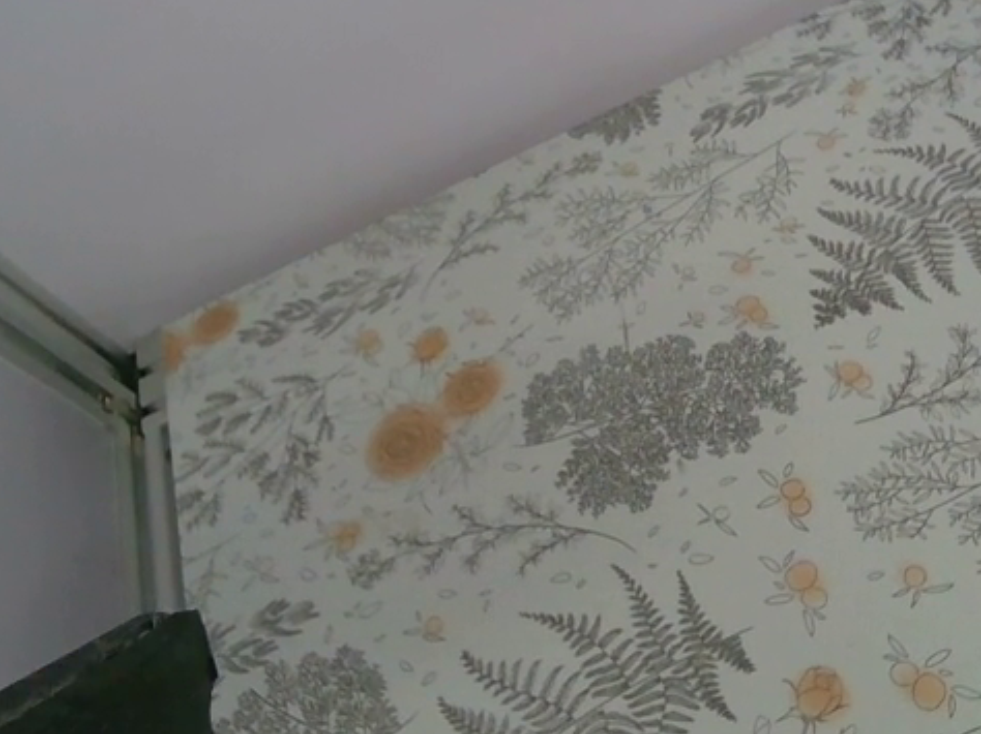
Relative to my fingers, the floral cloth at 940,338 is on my right.
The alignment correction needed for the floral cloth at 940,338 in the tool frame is 13.9cm right and 9.7cm down.
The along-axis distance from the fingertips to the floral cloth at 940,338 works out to 28.8cm.
